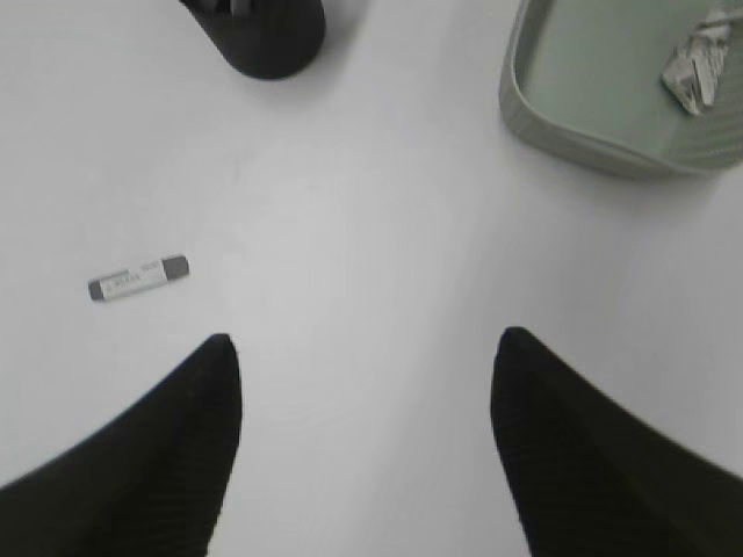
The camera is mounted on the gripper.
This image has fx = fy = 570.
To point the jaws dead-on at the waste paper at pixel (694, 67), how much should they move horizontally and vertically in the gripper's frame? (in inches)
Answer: Right: 8.5 inches, up: 1.2 inches
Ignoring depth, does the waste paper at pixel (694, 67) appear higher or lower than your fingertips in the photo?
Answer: Higher
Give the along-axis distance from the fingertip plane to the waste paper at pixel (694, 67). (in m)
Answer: 0.283 metres
